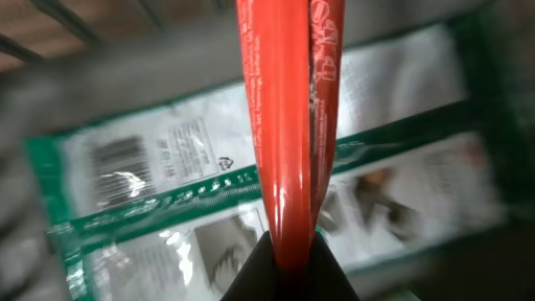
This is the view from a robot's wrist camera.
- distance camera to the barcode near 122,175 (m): 0.194
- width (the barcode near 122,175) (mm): 30
